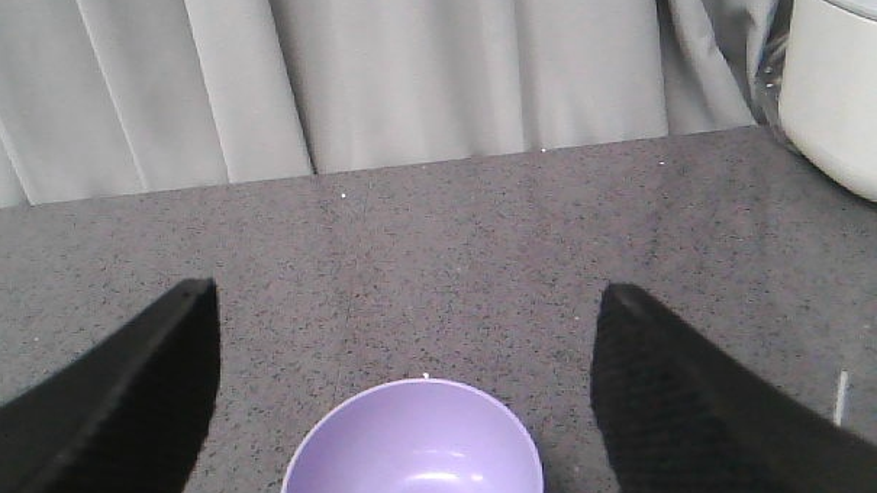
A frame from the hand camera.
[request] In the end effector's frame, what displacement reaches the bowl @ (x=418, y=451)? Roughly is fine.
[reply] Right: 0.01 meters, down: 0.24 meters, forward: 0.23 meters.
